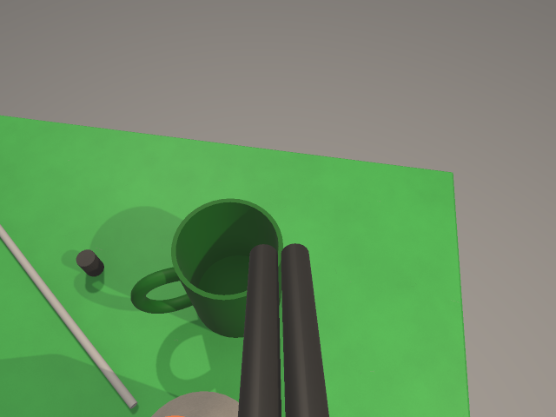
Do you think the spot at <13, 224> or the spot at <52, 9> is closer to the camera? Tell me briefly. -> Should be the spot at <13, 224>.
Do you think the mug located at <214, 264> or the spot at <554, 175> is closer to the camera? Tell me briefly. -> Should be the mug located at <214, 264>.
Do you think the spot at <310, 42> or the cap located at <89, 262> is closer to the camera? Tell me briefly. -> Should be the cap located at <89, 262>.
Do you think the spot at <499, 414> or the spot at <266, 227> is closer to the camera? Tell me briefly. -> Should be the spot at <266, 227>.
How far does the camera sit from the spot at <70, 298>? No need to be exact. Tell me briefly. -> Somewhere near 35 centimeters.
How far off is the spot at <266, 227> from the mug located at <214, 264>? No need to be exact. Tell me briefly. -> 9 centimeters or so.
